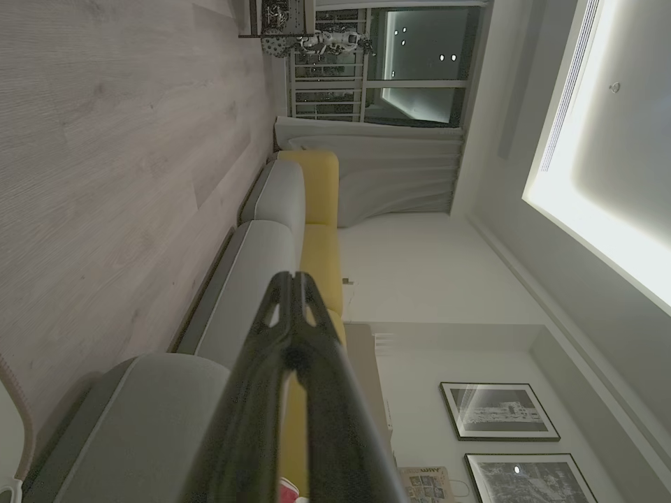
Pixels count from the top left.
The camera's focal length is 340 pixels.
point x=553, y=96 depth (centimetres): 314
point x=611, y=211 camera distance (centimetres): 272
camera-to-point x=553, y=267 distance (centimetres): 306
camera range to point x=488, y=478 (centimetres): 201
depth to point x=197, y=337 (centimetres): 110
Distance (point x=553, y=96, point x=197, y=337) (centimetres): 356
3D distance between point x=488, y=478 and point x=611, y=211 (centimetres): 212
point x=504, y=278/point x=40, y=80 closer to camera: point x=40, y=80
